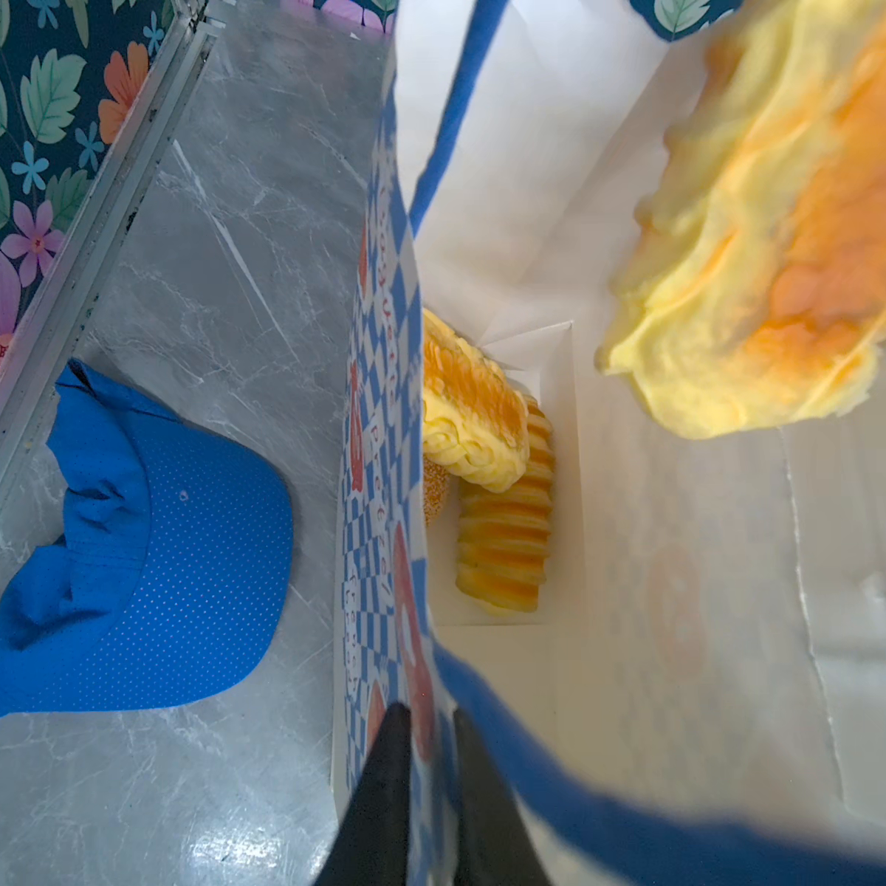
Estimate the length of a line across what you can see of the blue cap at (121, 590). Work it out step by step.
Actual span ≈ 14.5 cm
Edge pixels: (33, 555), (266, 648)
Span in pixels = sqrt((266 - 33)^2 + (648 - 555)^2) = 251 px
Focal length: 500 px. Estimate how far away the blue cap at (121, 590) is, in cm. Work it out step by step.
Depth = focal length * actual span / span in pixels = 500 * 14.5 / 251 = 28.9 cm
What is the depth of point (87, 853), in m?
0.285
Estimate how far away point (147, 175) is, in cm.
41.0
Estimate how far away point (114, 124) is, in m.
0.452
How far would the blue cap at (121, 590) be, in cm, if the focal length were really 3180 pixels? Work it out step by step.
Depth = focal length * actual span / span in pixels = 3180 * 14.5 / 251 = 183.7 cm
